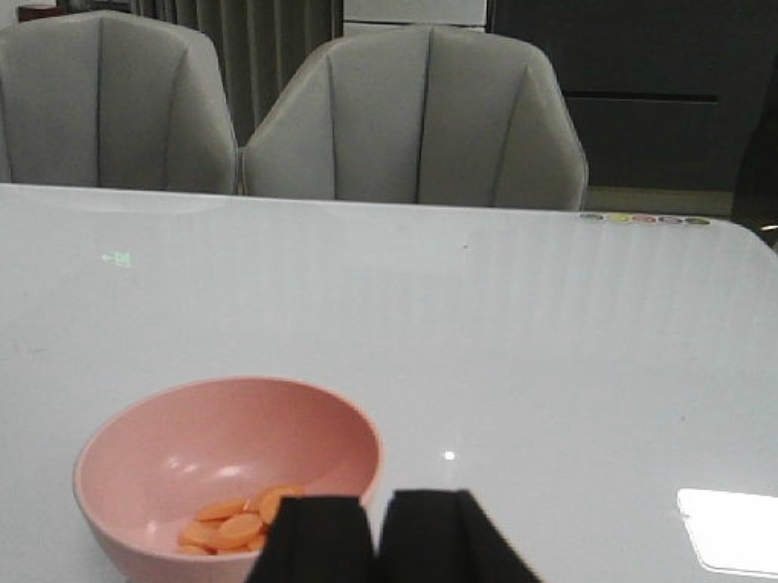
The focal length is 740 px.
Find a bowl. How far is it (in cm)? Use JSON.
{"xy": [202, 443], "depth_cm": 38.8}
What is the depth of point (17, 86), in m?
1.075
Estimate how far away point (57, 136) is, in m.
1.102
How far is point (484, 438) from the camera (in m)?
0.437
